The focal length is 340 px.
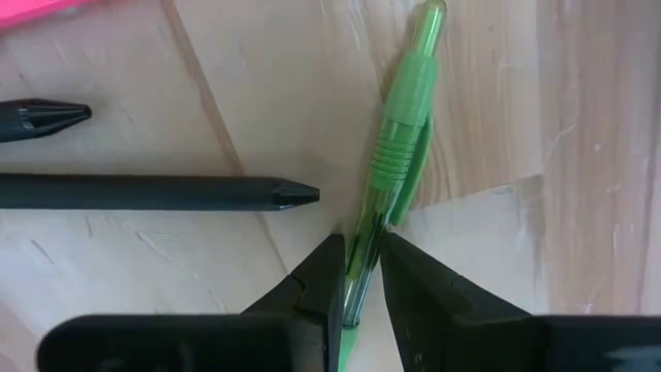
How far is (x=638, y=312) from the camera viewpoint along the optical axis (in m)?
0.128

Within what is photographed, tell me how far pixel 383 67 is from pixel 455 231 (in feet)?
0.184

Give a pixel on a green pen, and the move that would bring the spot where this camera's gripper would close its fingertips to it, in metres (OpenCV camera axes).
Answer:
[398, 134], offset (0.007, -0.033, -0.021)

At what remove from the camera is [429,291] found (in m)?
0.068

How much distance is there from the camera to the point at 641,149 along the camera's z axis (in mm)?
101

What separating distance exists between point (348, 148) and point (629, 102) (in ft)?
0.269

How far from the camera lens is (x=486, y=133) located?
0.095 meters

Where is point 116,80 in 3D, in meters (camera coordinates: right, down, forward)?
(-0.054, -0.027, 0.083)

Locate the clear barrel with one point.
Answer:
(370, 229)

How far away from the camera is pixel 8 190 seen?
87 mm

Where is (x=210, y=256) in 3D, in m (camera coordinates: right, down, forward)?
(-0.038, 0.021, 0.105)

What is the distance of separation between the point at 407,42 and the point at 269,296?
2.67 inches

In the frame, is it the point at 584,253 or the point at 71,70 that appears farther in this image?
the point at 584,253

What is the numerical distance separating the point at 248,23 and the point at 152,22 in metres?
0.023

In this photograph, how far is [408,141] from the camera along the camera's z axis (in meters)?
0.089

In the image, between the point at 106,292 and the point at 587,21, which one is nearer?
the point at 587,21

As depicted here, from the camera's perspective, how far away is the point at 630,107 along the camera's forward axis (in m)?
0.096

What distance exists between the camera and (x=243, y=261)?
0.348ft

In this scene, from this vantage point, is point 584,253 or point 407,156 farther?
point 584,253
